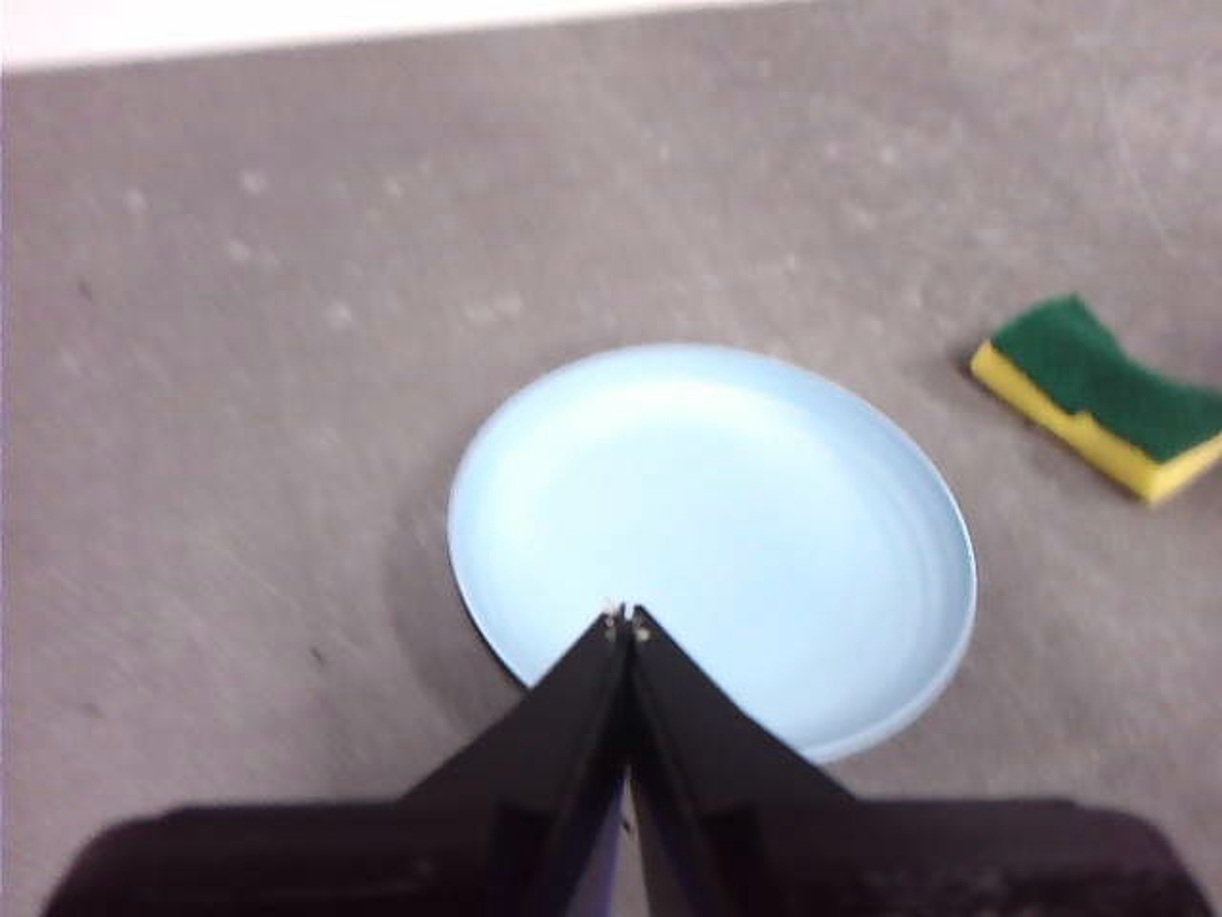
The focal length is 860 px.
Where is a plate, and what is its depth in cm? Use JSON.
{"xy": [711, 541], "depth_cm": 35.4}
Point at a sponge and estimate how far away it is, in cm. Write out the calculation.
Pixel: (1104, 394)
Edge pixels: (1068, 446), (1131, 358)
Size in pixels = √((1131 - 1068)² + (446 - 358)²) = 108 px
True size ≈ 4.9 cm
Distance from the camera = focal length · true size / size in pixels = 860 · 4.9 / 108 = 39.0 cm
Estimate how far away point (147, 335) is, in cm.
42.3
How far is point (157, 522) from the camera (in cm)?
34.6
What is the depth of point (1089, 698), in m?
0.323
